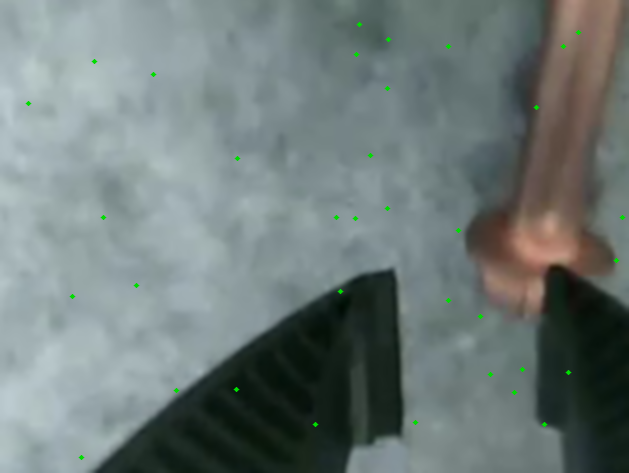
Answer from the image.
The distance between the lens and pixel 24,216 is 6.3 inches.
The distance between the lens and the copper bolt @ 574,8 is 5.0 inches.
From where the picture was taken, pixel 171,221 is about 6.2 inches away.
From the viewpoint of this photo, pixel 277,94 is 5.8 inches away.
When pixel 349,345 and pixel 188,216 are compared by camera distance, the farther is pixel 188,216.
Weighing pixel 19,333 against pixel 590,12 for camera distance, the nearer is pixel 590,12.
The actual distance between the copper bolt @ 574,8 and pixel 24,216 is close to 3.3 inches.
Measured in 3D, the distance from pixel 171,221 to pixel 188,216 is 0.1 inches.
